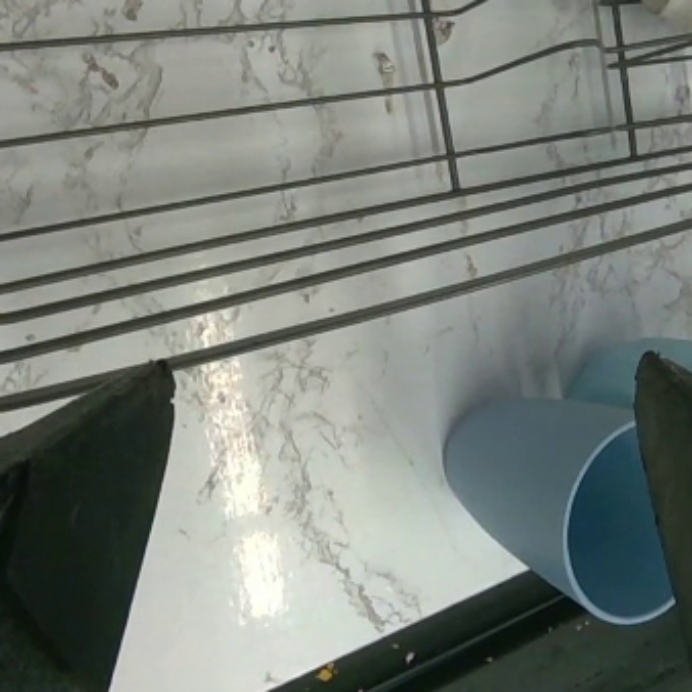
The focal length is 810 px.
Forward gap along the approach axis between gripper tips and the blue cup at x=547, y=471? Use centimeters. 5.5 centimeters
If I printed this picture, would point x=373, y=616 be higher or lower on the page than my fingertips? lower
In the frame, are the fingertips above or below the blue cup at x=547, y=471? above
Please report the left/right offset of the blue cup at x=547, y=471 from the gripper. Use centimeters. right 5.3 centimeters
